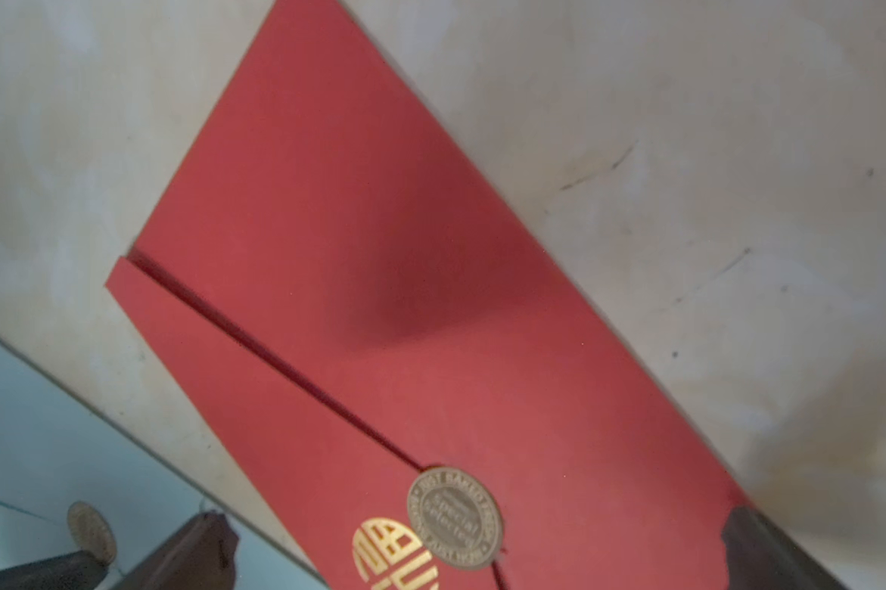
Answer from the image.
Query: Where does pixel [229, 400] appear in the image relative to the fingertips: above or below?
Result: Above.
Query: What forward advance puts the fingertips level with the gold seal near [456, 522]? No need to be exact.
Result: About 20 millimetres.
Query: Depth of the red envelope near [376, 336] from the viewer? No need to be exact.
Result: About 122 millimetres.
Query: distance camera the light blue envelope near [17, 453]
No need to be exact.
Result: About 192 millimetres.
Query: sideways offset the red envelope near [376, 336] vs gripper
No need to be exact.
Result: 26 millimetres to the left.
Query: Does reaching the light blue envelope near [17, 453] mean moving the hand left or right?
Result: Left.
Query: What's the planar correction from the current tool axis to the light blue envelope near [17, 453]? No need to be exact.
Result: 176 millimetres to the left, 67 millimetres down.
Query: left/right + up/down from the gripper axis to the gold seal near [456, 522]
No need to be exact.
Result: 6 millimetres to the left, 27 millimetres down.
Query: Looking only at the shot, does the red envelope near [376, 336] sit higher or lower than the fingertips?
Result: Higher.
